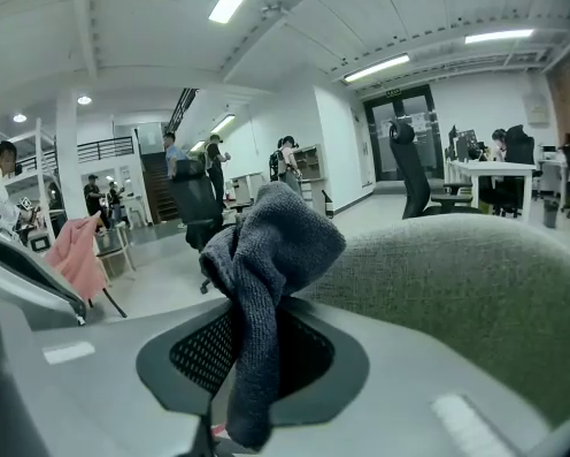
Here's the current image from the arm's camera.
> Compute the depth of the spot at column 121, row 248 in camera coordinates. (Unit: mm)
Approximately 1476 mm.
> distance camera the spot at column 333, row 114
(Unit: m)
Approximately 2.971 m.
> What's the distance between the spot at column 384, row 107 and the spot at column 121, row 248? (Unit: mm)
Approximately 6218 mm.
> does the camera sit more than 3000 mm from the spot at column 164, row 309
No.
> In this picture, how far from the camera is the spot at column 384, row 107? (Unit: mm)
Approximately 3826 mm.
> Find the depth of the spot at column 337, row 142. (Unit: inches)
Approximately 120.6 in.
